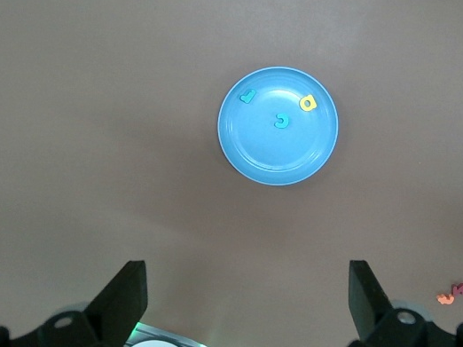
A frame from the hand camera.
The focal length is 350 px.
Prompt: In the approach direction, what's the distance between the fingertips and the blue plate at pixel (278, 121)?
[A] 25 cm [B] 42 cm
Response: [B] 42 cm

Prompt: On the wrist camera, does the arm need to shift up or down to be pointed dead at the blue plate?
[A] down [B] up
Response: [B] up

